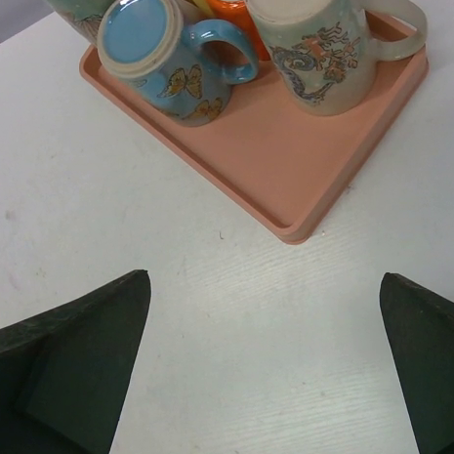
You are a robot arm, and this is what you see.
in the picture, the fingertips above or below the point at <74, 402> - above
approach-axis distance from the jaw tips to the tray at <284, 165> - 223 mm
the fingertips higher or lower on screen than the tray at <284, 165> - lower
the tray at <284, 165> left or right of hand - right
